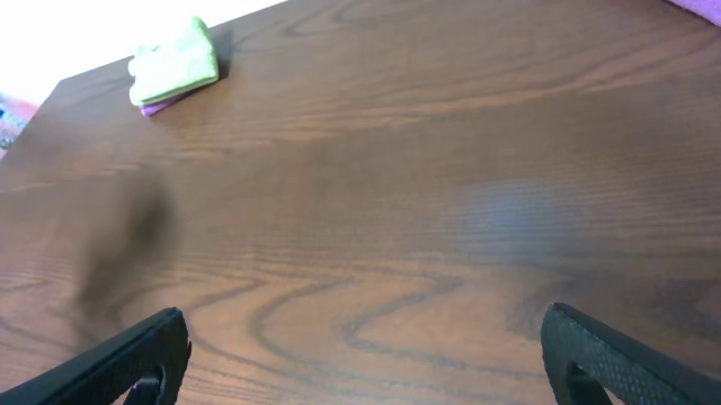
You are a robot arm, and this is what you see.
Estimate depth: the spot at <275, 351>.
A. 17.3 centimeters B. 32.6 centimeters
B.
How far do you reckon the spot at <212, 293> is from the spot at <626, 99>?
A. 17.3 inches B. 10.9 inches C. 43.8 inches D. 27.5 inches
A.
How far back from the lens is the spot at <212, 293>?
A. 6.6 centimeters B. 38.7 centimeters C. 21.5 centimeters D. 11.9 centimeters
B.
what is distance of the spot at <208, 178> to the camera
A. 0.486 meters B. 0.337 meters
A.
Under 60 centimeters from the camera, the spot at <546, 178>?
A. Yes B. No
A.
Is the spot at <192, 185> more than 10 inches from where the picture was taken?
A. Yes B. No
A.
